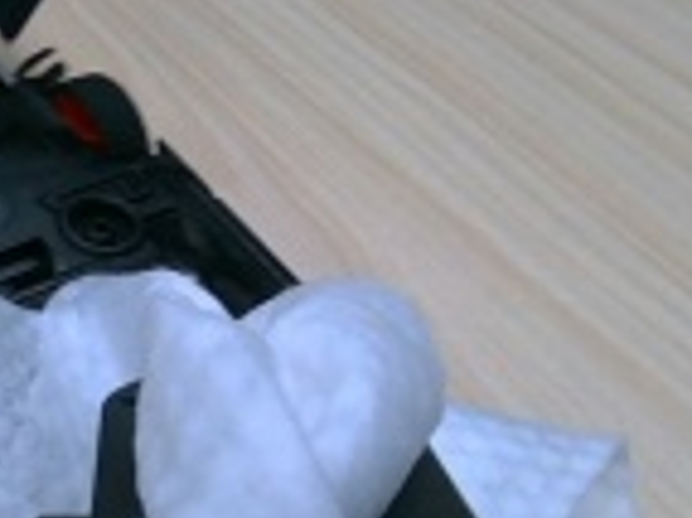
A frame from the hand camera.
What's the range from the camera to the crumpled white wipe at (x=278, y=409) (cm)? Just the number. 7.7
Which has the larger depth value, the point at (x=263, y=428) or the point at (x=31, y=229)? point at (x=31, y=229)
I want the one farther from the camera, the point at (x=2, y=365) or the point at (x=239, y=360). point at (x=2, y=365)
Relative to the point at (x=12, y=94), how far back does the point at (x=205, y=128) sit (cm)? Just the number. 5.0
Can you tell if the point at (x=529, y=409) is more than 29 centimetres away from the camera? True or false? False
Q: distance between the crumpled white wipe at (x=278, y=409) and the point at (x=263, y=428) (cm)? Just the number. 0.2
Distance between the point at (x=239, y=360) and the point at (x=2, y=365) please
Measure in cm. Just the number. 3.6
